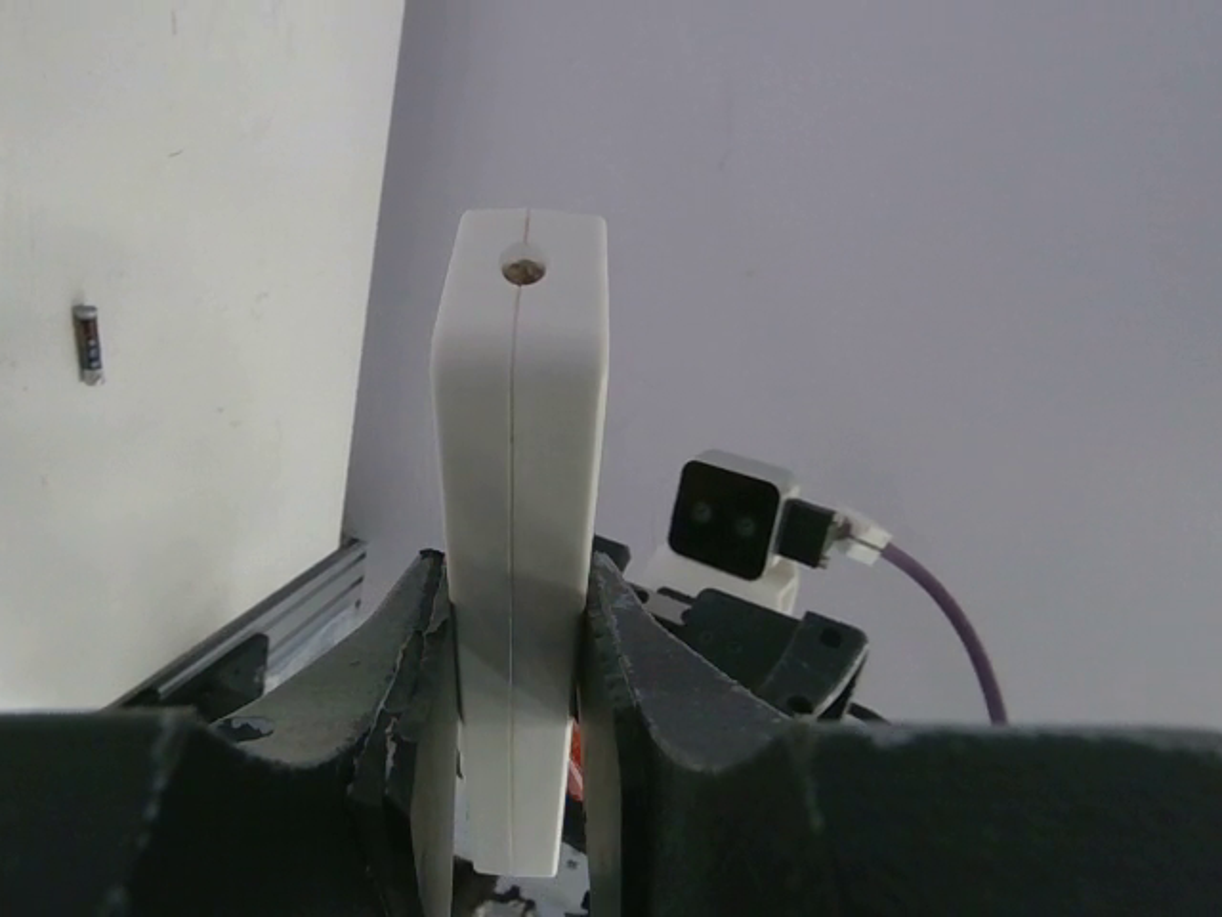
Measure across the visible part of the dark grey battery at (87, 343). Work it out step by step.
Physical size: about 4.3 cm
Opposite edges: (83, 304), (93, 385)
Size in pixels = sqrt((93 - 83)^2 + (385 - 304)^2) = 82 px
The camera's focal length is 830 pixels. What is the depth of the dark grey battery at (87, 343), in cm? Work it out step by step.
Depth = focal length * physical size / size in pixels = 830 * 4.3 / 82 = 43.5 cm
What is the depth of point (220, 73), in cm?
48.7
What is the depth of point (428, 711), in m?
0.092
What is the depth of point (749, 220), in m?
0.703
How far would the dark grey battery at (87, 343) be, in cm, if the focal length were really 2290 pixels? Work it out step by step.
Depth = focal length * physical size / size in pixels = 2290 * 4.3 / 82 = 120.1 cm
